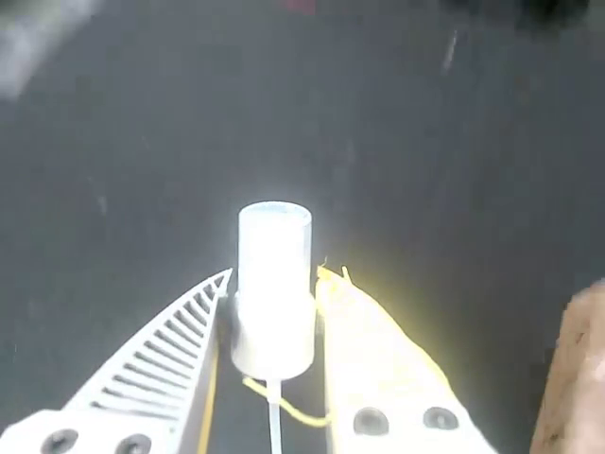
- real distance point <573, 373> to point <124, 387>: 282 mm.
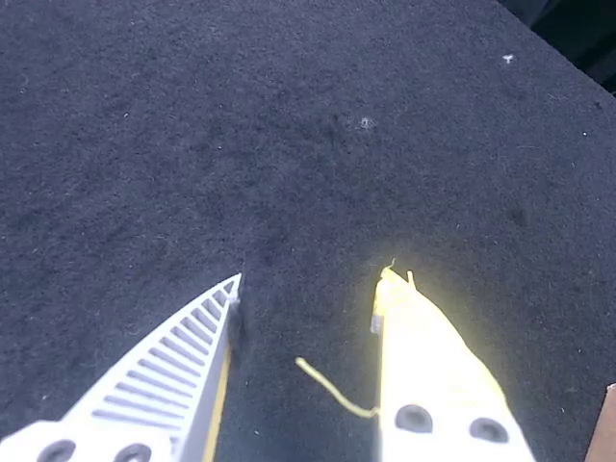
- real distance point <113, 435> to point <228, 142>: 162 mm.
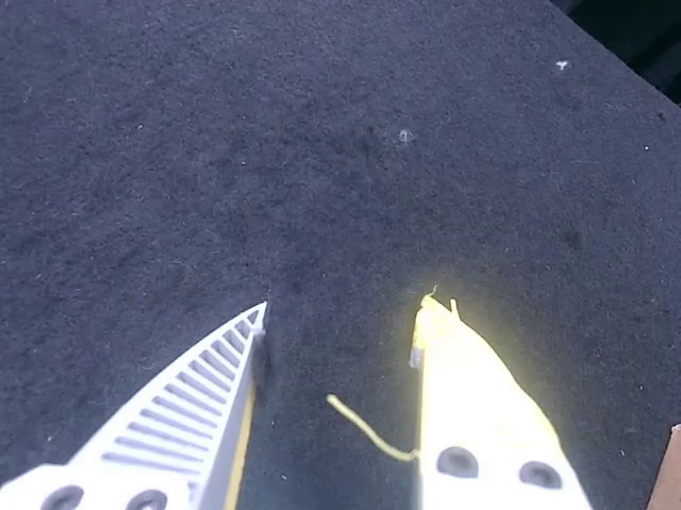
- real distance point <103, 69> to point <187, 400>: 174 mm.
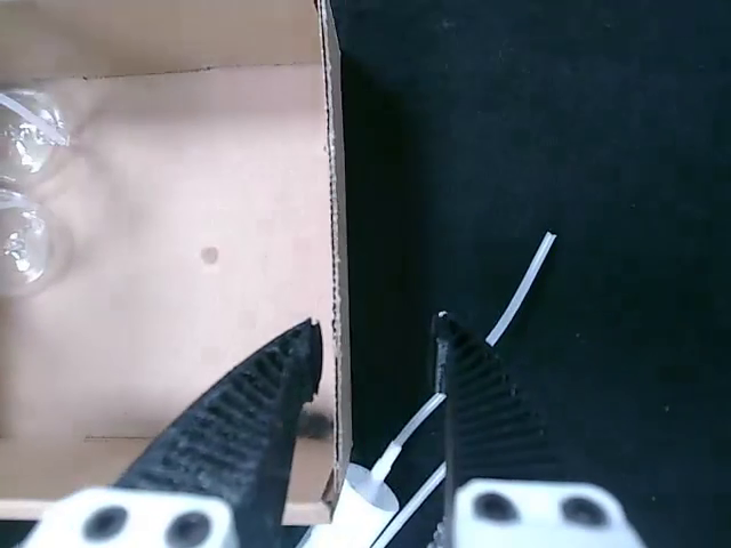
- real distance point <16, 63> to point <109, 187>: 53 mm.
